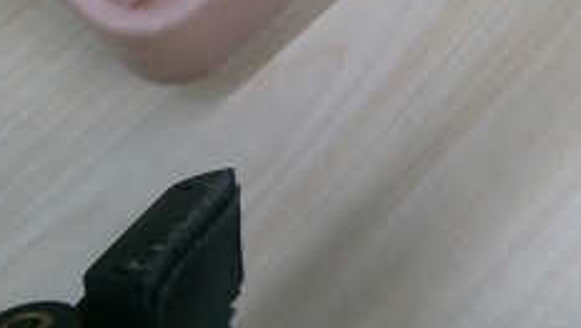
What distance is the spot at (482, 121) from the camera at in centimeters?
It's 17.1 cm away.
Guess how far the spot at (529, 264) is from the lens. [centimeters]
The camera is 16.1 cm from the spot at (529, 264).
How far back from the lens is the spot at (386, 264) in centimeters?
Depth: 16.5 cm.
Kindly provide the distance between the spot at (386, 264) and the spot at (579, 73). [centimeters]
Roughly 9.2 cm.
